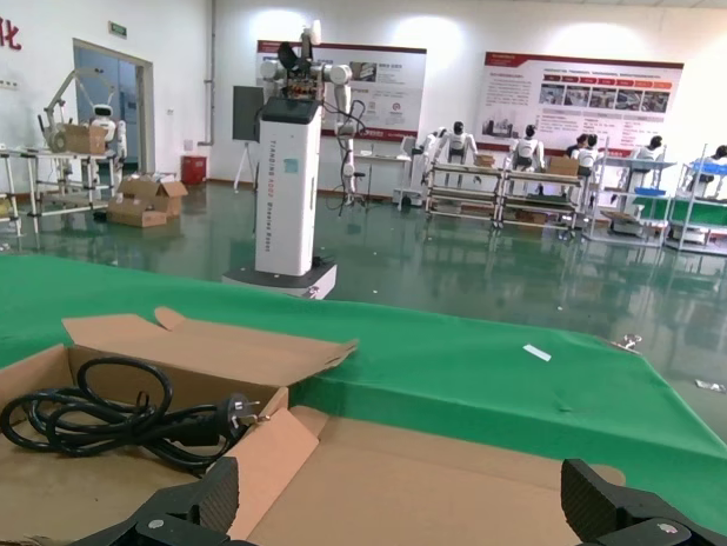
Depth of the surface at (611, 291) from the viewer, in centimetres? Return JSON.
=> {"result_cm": 373.6}
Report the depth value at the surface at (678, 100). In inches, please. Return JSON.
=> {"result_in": 224.5}
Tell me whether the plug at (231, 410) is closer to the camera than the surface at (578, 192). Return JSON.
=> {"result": true}
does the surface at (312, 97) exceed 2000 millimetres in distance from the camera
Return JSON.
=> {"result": true}
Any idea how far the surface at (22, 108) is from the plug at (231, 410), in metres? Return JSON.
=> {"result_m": 5.751}
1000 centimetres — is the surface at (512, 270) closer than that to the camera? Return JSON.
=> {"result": true}
